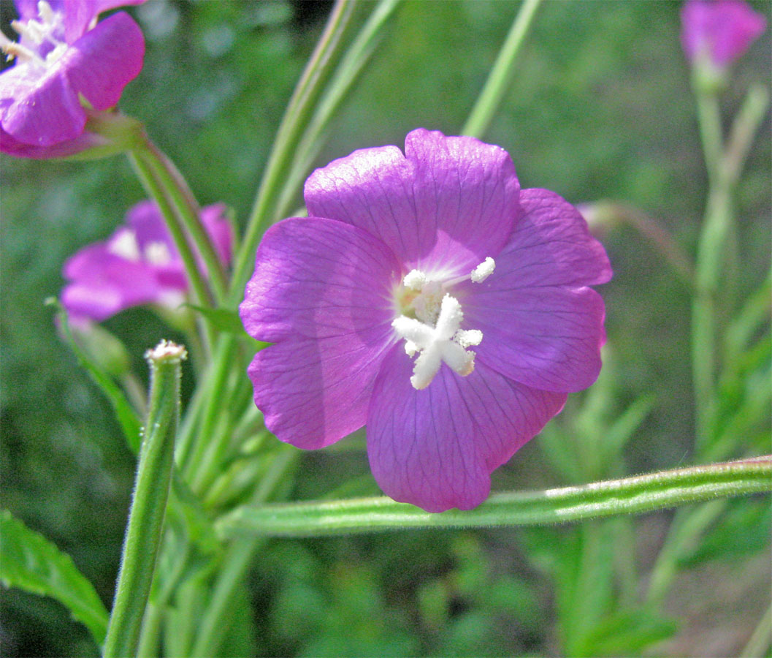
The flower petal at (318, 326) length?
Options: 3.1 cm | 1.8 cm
1.8 cm
